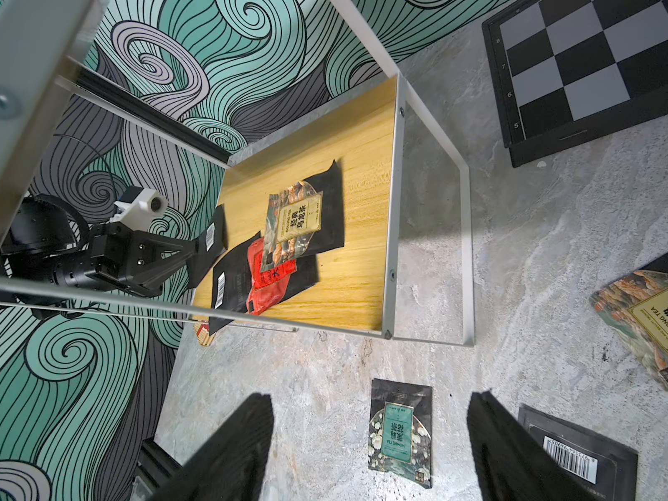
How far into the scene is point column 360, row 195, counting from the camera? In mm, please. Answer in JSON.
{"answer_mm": 217}
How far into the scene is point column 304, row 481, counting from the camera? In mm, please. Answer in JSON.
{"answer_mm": 383}
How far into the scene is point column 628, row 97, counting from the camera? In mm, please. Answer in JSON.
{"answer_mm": 208}
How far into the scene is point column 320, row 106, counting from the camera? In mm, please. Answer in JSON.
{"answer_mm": 636}
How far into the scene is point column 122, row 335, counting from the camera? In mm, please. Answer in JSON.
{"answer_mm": 715}
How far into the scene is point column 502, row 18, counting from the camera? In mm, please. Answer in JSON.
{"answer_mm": 306}
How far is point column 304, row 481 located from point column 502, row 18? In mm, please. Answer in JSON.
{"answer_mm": 592}
